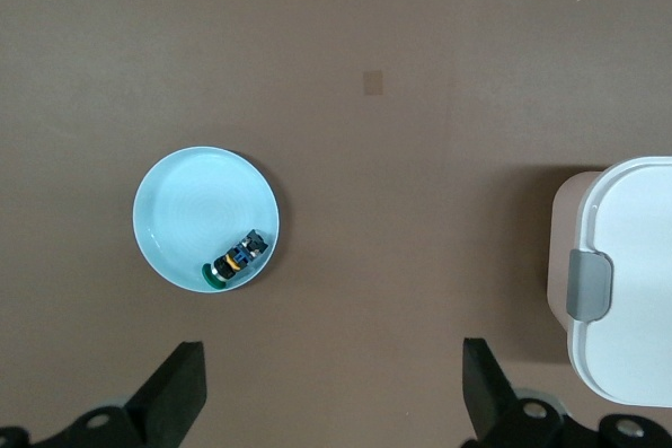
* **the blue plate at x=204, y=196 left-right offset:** Left 8 inches
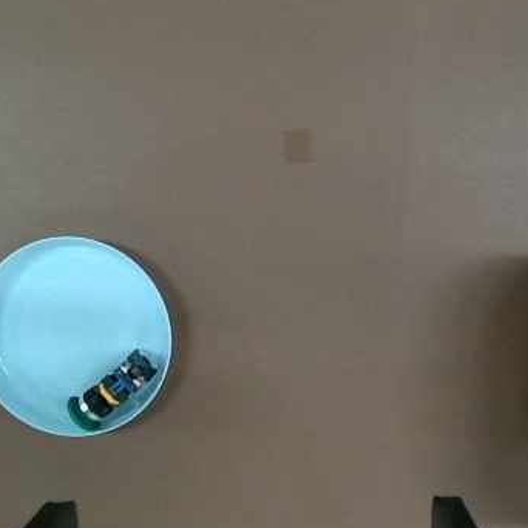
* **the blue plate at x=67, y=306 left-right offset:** Left 8 inches
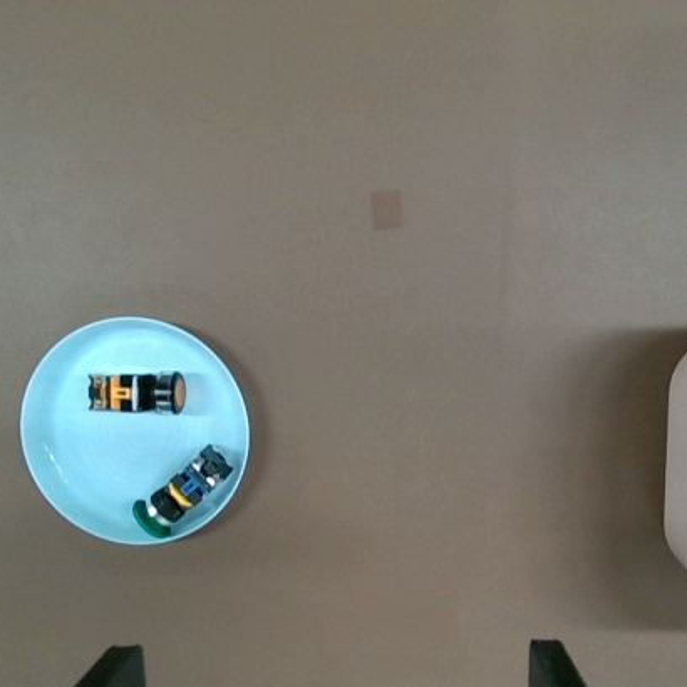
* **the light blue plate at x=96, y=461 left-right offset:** Left 9 inches
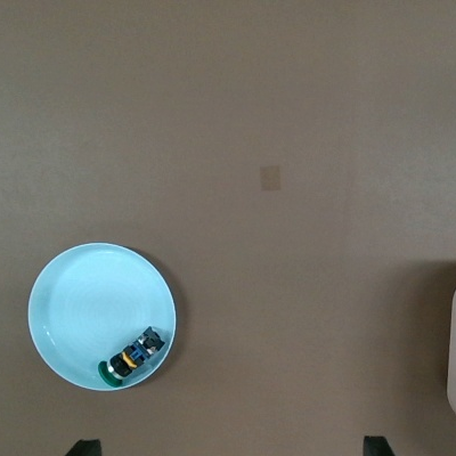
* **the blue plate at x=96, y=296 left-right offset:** Left 8 inches
